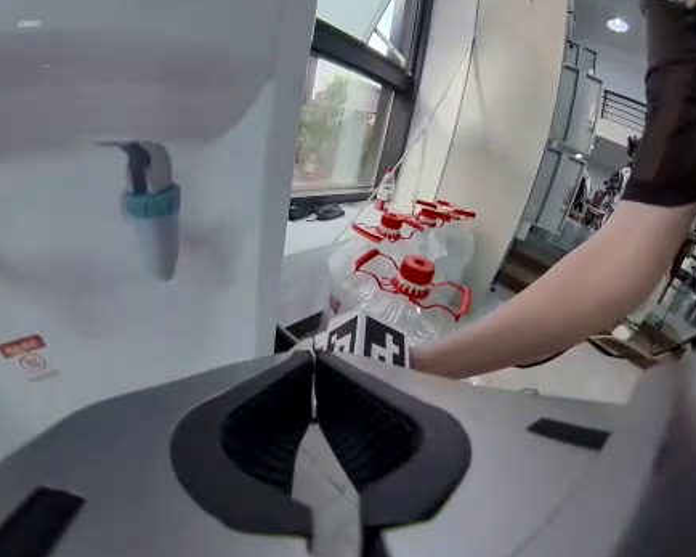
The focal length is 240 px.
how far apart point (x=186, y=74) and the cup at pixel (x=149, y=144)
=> No cup in this image
Is the camera closer to point (x=159, y=225) than to point (x=396, y=170)? True or false?
=> True
From the camera, how far is the blue tap at pixel (x=154, y=203)?
=> 89 millimetres
